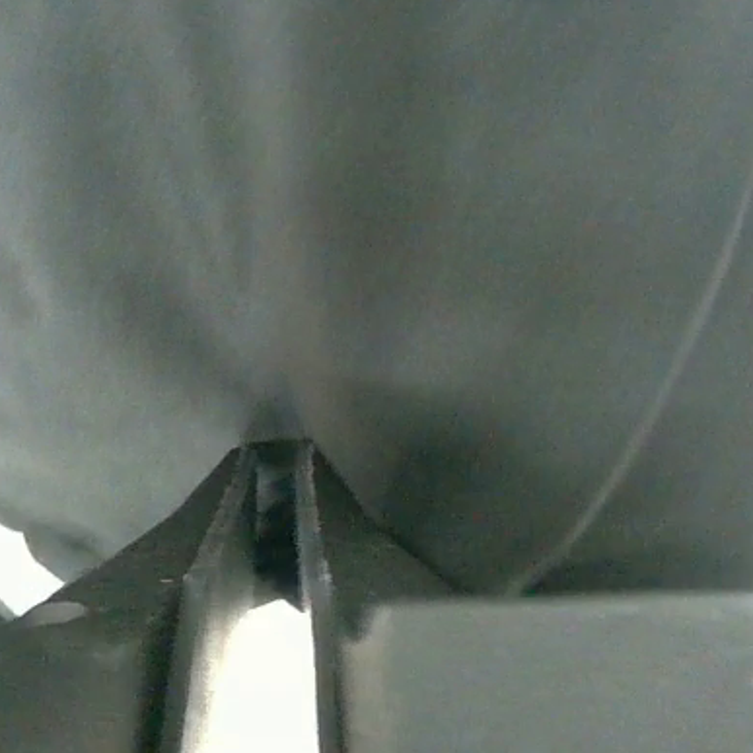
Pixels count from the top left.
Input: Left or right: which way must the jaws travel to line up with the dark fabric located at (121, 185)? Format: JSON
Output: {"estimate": "left"}
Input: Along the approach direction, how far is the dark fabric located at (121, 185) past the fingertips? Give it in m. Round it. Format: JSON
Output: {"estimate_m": 0.05}
